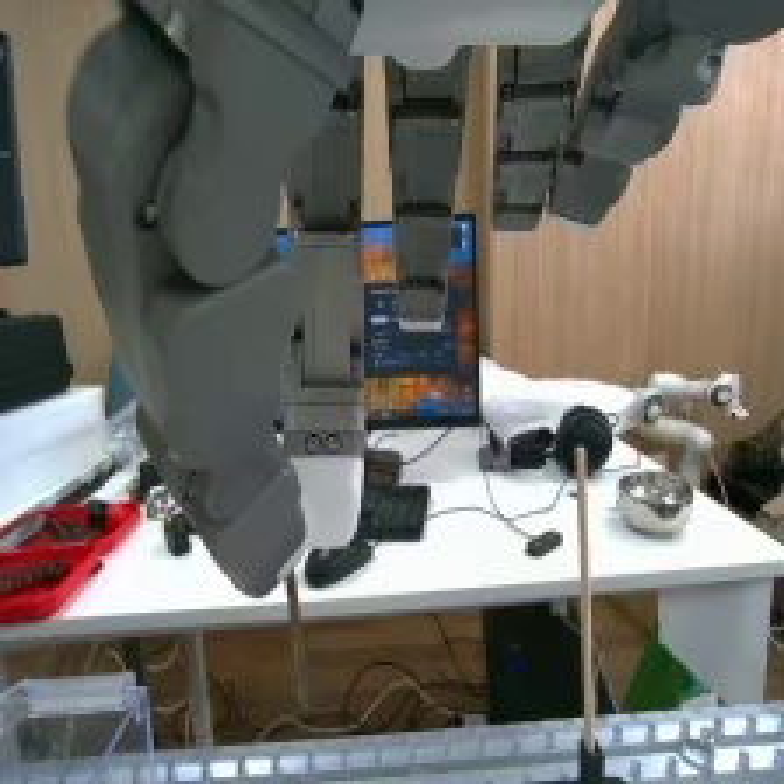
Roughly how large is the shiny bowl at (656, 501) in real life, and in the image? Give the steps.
Actual size ≈ 9.3 cm
Opposite edges: (656, 474), (656, 533)
Size in the image = 533 − 474 = 59 px
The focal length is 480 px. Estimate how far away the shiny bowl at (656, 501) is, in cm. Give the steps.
Distance = focal length × actual size / size in the image = 480 × 9.3 / 59 = 75.7 cm
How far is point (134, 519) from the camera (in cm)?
83.7
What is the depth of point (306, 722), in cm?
145.9
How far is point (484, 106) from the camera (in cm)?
241.8
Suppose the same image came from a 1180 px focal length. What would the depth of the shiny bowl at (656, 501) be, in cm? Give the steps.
Distance = focal length × actual size / size in the image = 1180 × 9.3 / 59 = 186.0 cm
